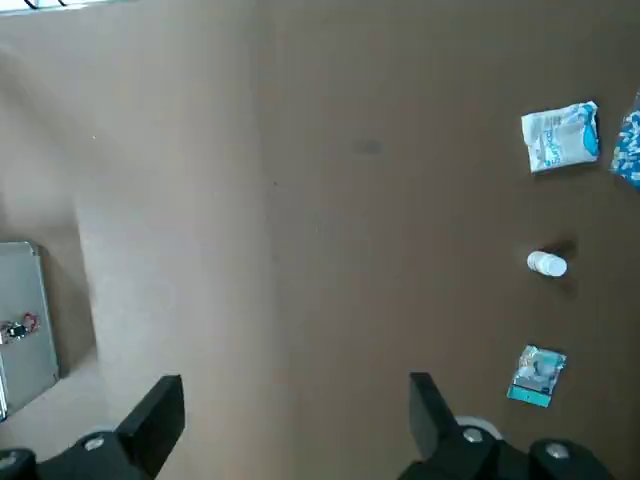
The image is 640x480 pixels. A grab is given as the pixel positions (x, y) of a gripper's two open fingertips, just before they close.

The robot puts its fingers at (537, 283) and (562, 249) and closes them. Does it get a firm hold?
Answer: Yes

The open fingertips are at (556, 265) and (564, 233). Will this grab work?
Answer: No

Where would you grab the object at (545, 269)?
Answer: [[539, 278], [551, 248]]

